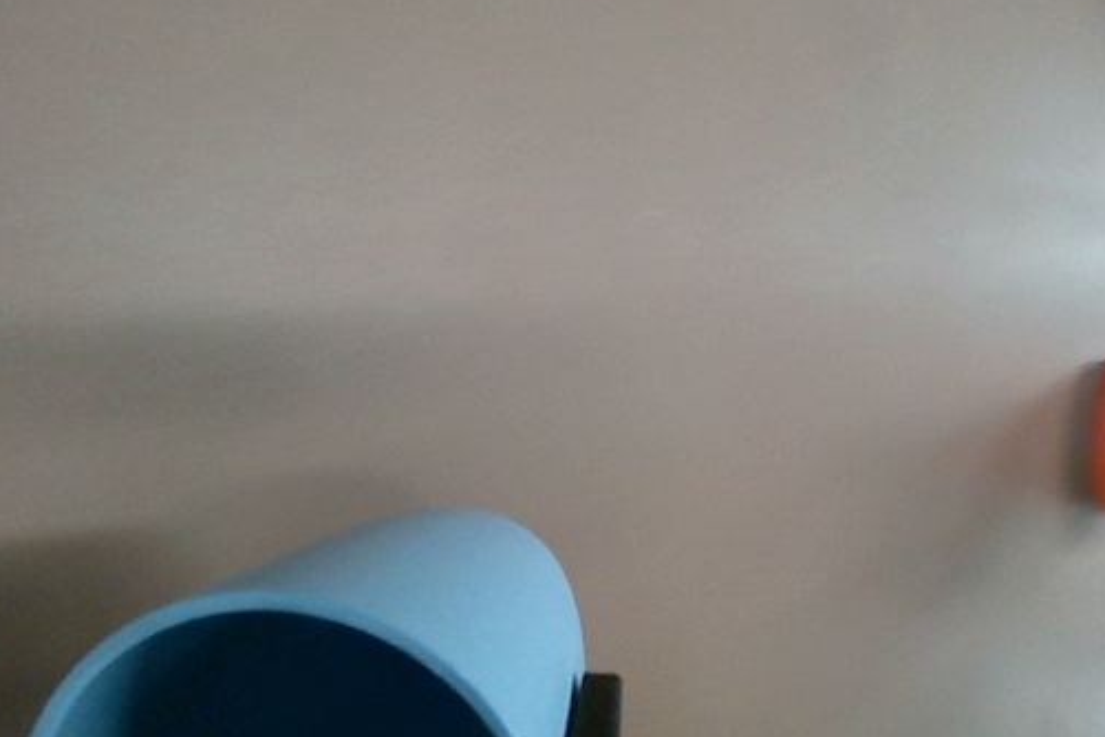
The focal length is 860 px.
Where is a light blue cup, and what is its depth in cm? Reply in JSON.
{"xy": [347, 693], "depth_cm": 19.2}
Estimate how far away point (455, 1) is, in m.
0.310
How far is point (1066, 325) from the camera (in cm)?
83.0
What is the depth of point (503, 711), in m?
0.115
